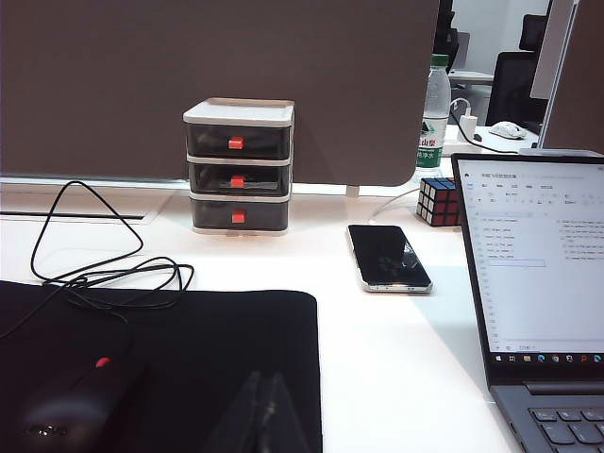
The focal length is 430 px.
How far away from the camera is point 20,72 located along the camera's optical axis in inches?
25.60

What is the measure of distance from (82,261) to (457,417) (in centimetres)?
42.0

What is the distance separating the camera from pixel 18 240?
539 millimetres

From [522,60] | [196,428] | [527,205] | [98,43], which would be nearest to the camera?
[196,428]

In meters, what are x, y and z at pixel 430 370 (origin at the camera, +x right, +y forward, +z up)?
(0.100, 0.351, -0.118)

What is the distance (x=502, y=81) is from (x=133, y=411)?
226.6cm

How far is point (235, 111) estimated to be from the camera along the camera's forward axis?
554 mm

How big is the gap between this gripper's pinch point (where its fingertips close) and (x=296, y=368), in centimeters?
25.6

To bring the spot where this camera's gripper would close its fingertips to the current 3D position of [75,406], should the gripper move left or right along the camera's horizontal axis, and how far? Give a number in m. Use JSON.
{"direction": "left", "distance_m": 0.135}

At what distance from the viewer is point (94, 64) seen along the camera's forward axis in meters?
0.643

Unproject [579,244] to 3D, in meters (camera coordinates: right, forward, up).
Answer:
(0.213, 0.336, -0.015)

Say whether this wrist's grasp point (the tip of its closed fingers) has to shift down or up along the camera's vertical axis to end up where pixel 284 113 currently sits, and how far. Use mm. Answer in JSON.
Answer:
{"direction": "up", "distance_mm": 181}

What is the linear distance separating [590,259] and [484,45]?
3728 millimetres

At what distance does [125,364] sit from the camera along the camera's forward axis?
1.036 ft

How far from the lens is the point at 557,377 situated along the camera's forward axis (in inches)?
12.35

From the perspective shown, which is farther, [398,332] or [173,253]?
[173,253]

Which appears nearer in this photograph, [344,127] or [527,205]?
[527,205]

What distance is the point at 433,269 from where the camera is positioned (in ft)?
1.654

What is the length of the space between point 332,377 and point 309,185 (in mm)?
475

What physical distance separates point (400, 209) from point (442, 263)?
17.4 centimetres

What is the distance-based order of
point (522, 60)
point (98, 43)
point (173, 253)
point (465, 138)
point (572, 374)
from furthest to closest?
point (522, 60) > point (465, 138) > point (98, 43) > point (173, 253) > point (572, 374)

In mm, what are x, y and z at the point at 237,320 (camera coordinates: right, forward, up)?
(-64, 394, -88)

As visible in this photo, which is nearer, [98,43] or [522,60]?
[98,43]

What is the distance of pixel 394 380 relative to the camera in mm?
340

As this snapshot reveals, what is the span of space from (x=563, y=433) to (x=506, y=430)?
0.037 meters

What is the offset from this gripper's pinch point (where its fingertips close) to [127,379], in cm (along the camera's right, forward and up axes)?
(-11.6, 20.6, -7.1)

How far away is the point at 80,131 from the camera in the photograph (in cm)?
68.7
